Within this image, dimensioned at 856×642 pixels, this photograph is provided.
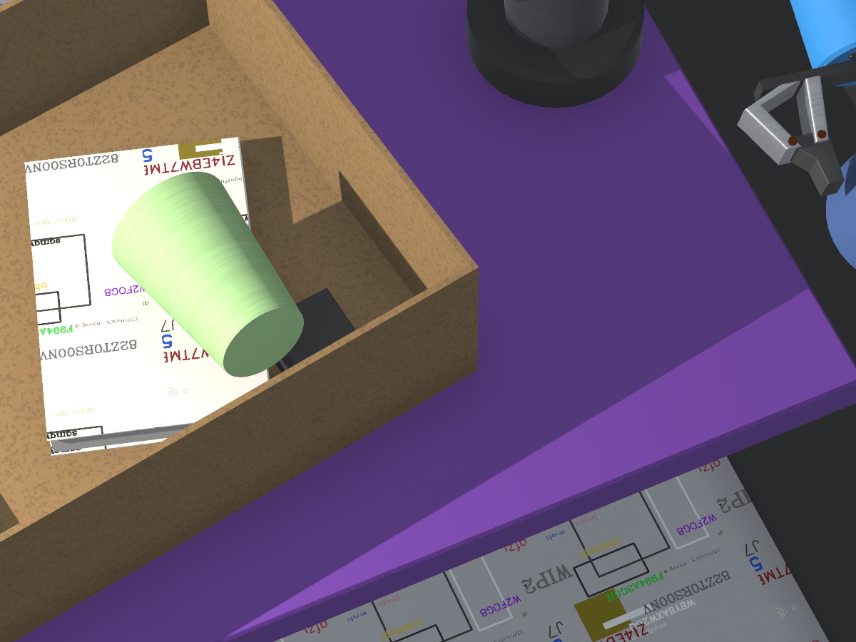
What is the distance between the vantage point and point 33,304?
174.2 cm

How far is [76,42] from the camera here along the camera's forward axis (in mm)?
1771

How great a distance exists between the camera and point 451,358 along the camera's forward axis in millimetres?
1688

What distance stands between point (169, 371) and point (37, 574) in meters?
0.163

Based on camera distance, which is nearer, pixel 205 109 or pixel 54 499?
pixel 54 499

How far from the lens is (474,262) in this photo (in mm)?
1618

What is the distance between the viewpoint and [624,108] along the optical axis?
1.810 meters

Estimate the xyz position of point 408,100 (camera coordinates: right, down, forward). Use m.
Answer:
(-0.012, -0.136, 1.814)

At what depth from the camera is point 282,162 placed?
5.870 ft

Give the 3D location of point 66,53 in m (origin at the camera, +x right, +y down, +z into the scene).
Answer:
(-0.218, -0.162, 1.773)

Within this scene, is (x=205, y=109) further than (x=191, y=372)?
Yes

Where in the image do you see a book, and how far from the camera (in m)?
[105,315], 1.715 m

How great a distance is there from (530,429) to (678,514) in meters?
0.759

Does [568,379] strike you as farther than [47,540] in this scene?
Yes

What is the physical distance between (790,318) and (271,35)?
0.349m

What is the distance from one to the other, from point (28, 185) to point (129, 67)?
0.114 metres

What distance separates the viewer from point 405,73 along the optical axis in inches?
71.81

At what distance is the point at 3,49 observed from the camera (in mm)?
1733
